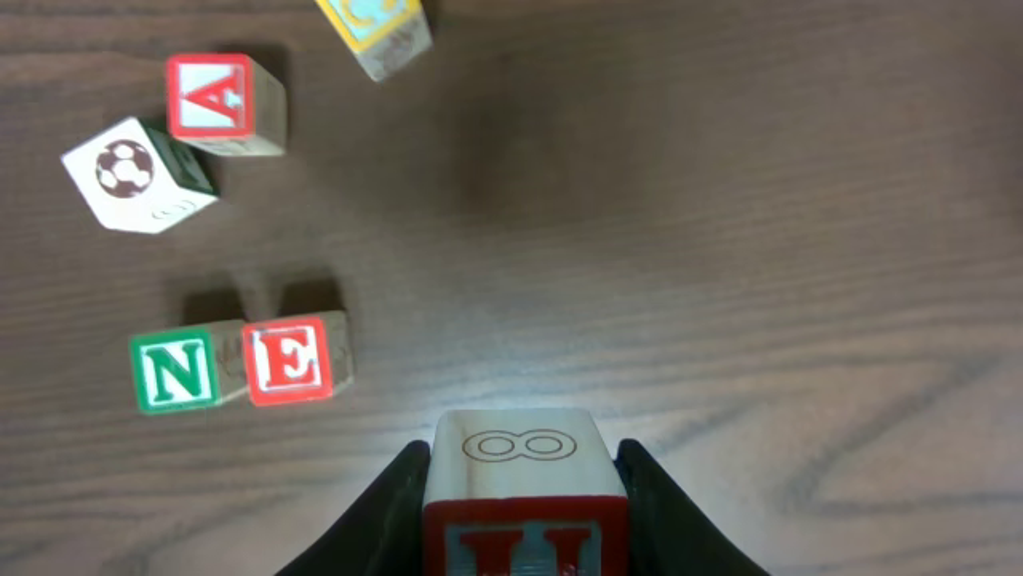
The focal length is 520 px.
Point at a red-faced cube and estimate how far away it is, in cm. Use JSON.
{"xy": [226, 95], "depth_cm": 18.4}
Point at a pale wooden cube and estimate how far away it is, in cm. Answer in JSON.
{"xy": [528, 501], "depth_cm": 7.2}
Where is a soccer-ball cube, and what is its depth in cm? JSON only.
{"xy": [144, 184], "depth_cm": 18.4}
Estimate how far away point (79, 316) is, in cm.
21.5
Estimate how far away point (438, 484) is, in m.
0.076
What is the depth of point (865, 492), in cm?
22.5
